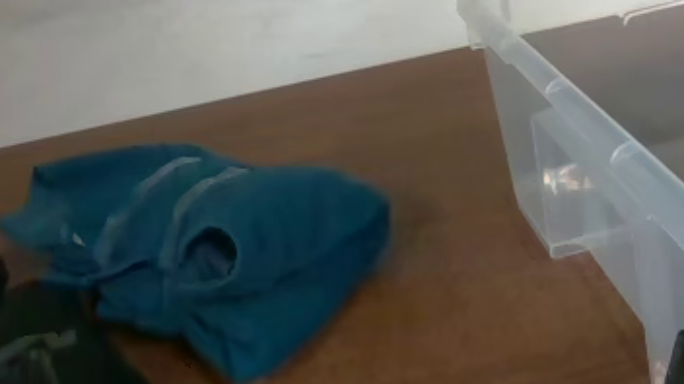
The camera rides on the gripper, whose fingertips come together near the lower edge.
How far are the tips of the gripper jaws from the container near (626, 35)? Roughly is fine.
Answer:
approximately 33 cm
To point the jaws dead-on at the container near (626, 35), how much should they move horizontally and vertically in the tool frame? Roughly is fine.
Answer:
15 cm to the right, then 3 cm down
